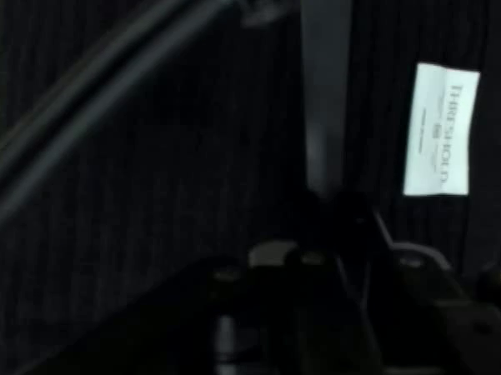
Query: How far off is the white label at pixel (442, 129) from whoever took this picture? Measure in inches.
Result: 7 inches
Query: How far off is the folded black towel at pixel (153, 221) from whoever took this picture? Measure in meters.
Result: 0.18 meters
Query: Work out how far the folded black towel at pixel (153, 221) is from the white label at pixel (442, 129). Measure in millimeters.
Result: 93 millimeters
